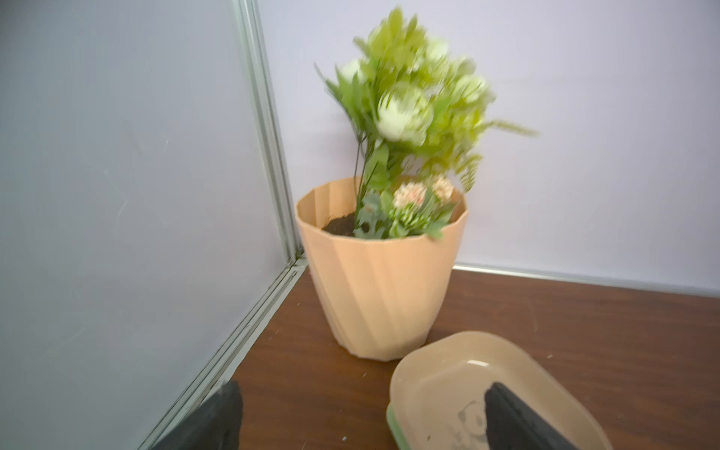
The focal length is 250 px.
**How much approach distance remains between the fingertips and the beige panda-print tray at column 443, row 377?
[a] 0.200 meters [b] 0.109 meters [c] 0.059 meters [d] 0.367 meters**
[b] 0.109 meters

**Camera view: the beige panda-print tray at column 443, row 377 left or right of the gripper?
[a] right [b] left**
[a] right

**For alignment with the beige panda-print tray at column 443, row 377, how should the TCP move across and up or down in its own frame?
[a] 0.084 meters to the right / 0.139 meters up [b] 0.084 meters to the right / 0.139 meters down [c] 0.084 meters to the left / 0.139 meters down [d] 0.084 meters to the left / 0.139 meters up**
[b] 0.084 meters to the right / 0.139 meters down

